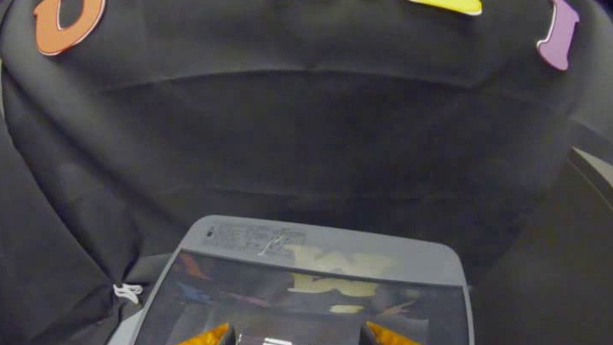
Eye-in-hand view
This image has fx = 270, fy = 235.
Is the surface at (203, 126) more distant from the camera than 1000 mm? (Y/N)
N.
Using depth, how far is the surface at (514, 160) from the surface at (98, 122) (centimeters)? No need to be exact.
Approx. 102 cm.
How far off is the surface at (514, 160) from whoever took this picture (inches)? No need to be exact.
Approx. 21 in.
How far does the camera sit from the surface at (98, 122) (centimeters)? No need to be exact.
Approx. 53 cm.
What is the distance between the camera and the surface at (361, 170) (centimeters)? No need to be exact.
Approx. 59 cm.
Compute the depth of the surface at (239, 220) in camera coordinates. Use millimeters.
Approx. 333 mm.
